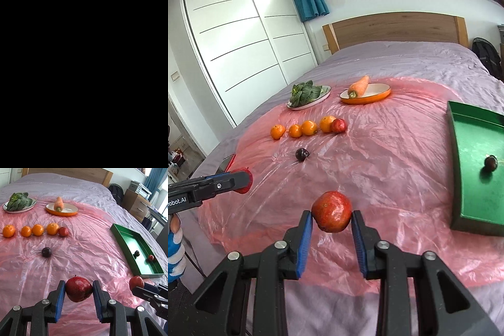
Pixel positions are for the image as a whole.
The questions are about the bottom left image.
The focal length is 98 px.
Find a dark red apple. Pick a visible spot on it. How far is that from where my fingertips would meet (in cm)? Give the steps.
Where the fingertips would meet: pixel (77, 283), depth ≈ 13.1 cm
Dark red apple: pixel (78, 291), depth ≈ 10.6 cm
Ahead = object depth - fingertip depth = 10.6 - 13.1 = -2.5 cm
Right of the fingertips ≈ 0.1 cm
Down from the fingertips ≈ 0.2 cm
Distance = sqrt(ahead^2 + right^2 + down^2) = sqrt((-2.5)^2 + 0.1^2 + 0.2^2) = 2.5 cm
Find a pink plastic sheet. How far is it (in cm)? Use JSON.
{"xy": [14, 278], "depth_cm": 18.2}
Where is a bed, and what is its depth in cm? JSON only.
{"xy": [61, 185], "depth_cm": 87.4}
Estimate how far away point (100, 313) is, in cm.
7.2
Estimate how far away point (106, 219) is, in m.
0.514
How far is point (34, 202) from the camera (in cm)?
42.0
